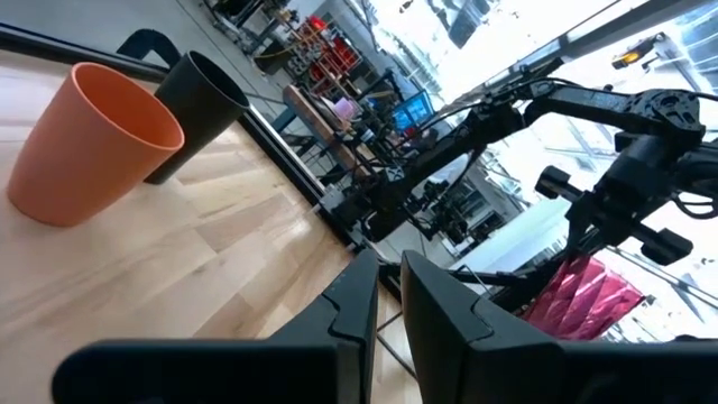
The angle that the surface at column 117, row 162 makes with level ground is 83°.
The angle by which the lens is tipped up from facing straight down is 78°.
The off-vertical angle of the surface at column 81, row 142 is 8°.
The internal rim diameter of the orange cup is 74 millimetres.
